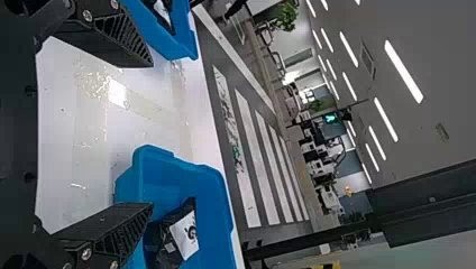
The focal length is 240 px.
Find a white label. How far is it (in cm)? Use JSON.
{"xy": [184, 228], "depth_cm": 38.4}
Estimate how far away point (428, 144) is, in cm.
428.6
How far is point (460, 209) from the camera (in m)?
1.326
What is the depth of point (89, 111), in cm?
36.6
